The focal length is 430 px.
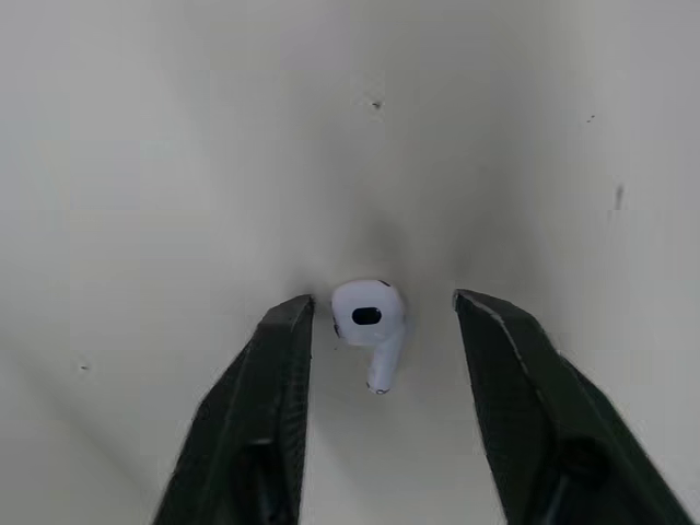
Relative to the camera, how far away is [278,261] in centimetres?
10.1

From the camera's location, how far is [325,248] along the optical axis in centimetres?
10.0

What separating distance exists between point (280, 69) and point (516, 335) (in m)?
0.068

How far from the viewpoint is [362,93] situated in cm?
8.8

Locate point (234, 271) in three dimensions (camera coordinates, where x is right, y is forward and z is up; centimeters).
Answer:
(-2.8, 10.1, -0.2)

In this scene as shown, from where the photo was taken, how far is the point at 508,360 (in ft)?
0.234

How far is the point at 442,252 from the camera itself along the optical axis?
10.1 cm

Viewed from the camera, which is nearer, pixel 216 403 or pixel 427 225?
pixel 216 403

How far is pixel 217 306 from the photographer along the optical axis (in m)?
0.105

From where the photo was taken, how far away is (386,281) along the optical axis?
0.338 feet

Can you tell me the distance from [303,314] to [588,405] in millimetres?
51

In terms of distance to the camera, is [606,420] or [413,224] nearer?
[606,420]

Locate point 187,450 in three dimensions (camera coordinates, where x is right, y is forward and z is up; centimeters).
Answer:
(-2.4, 6.1, -2.6)

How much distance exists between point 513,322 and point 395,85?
53mm

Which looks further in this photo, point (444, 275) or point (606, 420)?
point (444, 275)

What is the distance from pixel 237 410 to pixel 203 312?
1.82 inches

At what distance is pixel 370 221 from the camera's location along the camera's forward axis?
0.321 ft

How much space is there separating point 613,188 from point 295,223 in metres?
0.075

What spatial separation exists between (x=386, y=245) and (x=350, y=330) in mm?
22

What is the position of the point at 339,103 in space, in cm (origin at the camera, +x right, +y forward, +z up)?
(-0.3, 8.9, 3.4)

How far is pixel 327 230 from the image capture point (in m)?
0.098
